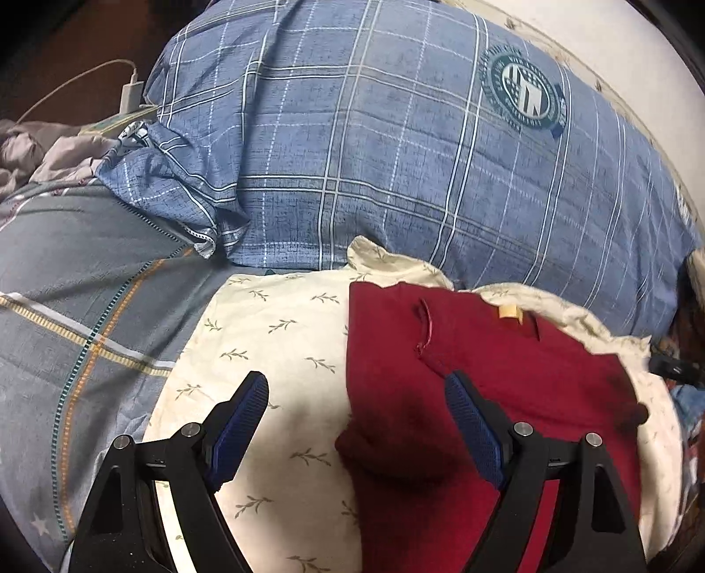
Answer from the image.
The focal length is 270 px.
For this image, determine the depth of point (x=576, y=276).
approx. 0.322 meters

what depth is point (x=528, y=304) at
approx. 0.319 meters

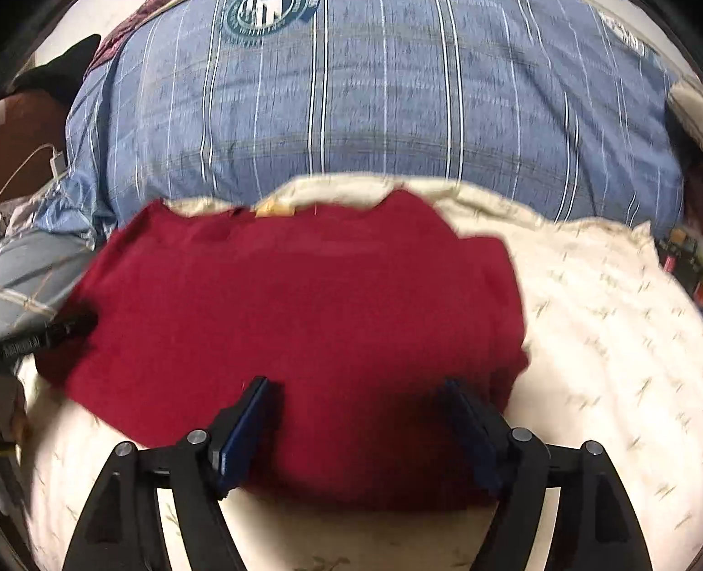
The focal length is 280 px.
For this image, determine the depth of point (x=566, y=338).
approx. 0.143 meters

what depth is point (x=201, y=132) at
approx. 0.296 meters

